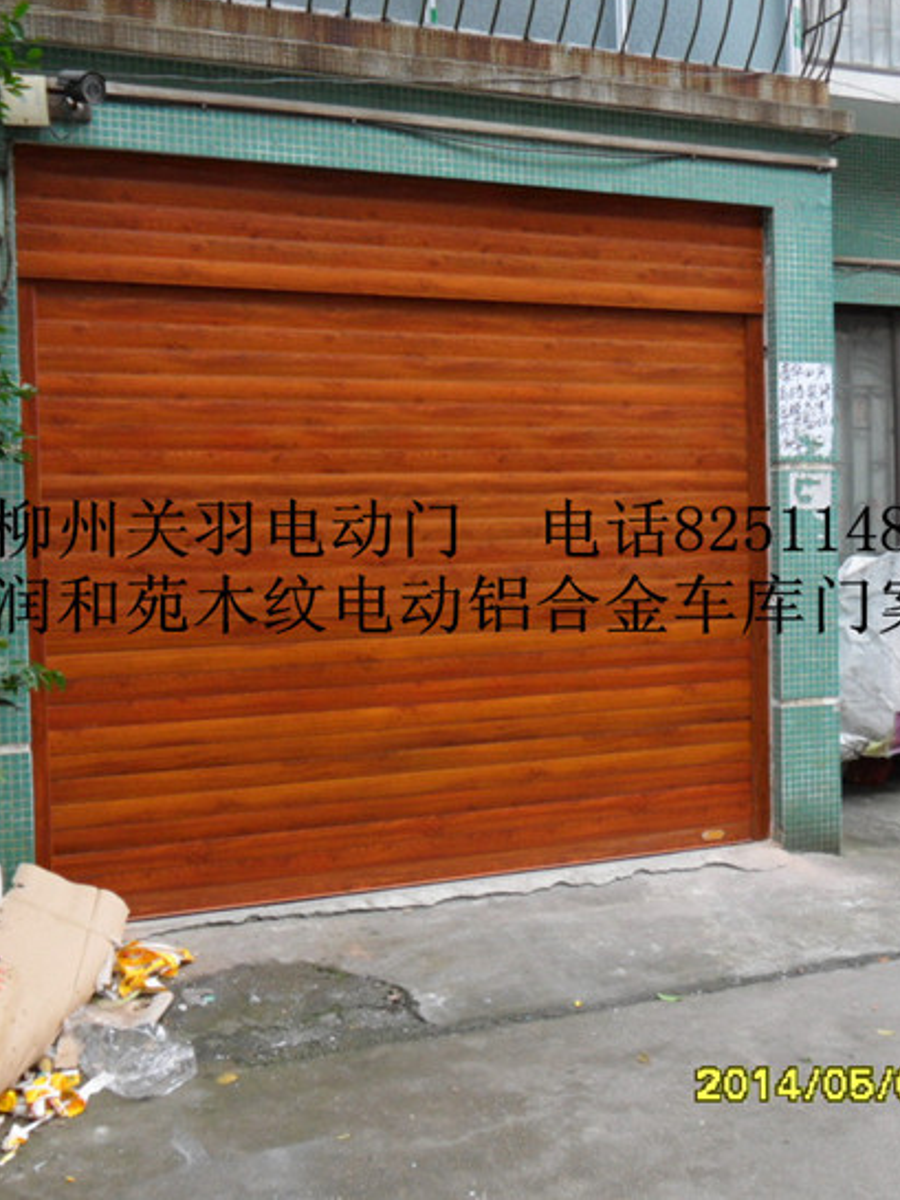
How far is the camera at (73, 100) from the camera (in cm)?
378.0
